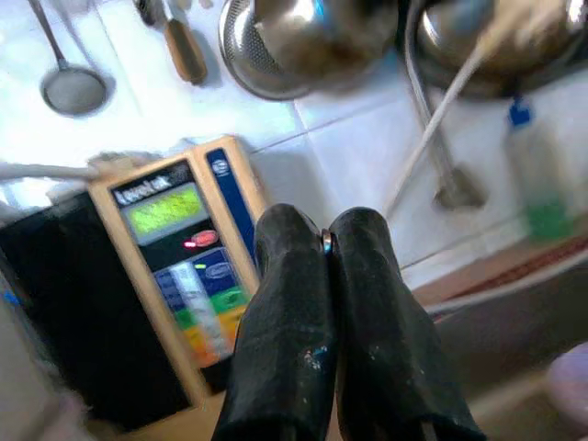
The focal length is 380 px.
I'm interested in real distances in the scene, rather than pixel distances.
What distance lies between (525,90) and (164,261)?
54.8 cm

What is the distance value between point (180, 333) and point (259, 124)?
29.3cm

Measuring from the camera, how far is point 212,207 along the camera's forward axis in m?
0.34

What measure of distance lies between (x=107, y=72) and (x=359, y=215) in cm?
50.5

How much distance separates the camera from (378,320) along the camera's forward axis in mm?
62

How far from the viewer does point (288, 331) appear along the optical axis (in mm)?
59

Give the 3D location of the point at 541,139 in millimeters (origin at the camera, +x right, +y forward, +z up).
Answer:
(338, 503, 114)

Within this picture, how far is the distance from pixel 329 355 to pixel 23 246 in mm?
369

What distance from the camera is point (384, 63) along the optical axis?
52.4 centimetres

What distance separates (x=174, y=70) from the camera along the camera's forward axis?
0.49m

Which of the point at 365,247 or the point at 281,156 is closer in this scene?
the point at 365,247

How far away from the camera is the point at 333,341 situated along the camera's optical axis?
0.06 metres

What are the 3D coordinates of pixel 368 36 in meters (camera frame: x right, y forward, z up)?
(0.091, 0.452, 0.228)

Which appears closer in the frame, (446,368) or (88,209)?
(446,368)

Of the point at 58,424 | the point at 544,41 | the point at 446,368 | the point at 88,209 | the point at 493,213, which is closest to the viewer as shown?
the point at 446,368

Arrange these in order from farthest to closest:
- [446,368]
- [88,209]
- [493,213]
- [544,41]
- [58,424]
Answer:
1. [493,213]
2. [544,41]
3. [88,209]
4. [58,424]
5. [446,368]

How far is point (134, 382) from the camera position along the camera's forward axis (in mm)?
346

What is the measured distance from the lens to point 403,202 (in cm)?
54.0

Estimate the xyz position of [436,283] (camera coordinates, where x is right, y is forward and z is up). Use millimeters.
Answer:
(207, 541, -90)

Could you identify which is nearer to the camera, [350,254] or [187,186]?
[350,254]

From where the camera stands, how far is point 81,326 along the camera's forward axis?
33.9 cm

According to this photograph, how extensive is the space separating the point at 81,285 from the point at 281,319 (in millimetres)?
338

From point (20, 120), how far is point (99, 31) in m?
0.15
